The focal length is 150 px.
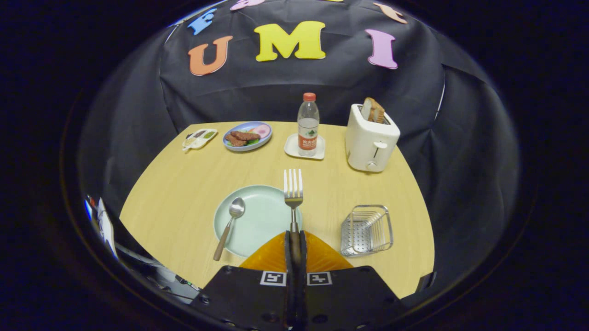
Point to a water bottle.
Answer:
[308,124]

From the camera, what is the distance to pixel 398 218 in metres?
0.29

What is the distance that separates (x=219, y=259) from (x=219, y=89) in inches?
35.45

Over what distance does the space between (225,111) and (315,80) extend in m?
0.55

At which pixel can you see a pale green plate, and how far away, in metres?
[262, 218], 0.313 metres

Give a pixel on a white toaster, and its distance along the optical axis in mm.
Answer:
(370, 140), 344 mm

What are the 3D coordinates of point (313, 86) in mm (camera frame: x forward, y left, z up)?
(629, -71, 467)

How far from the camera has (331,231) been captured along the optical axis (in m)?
0.29

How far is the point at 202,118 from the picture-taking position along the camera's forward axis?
776 mm

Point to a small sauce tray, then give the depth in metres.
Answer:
[200, 138], 0.559 metres

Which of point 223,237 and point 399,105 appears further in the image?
point 399,105

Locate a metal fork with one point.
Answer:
[293,191]

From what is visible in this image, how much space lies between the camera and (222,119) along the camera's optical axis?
2.571ft

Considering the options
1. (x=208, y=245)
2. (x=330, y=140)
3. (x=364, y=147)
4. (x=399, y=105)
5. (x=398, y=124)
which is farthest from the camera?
(x=398, y=124)

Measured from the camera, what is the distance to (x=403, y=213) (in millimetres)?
303

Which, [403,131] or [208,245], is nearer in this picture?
[208,245]

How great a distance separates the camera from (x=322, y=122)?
77.1 cm

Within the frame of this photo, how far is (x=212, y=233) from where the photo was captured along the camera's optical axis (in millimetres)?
275

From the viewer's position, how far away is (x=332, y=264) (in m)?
0.08

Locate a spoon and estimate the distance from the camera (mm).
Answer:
(230, 225), 276 mm

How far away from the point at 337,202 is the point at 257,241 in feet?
0.70

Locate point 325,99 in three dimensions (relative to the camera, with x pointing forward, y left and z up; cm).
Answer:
(67.2, -13.6, 40.4)

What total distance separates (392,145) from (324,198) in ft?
0.80
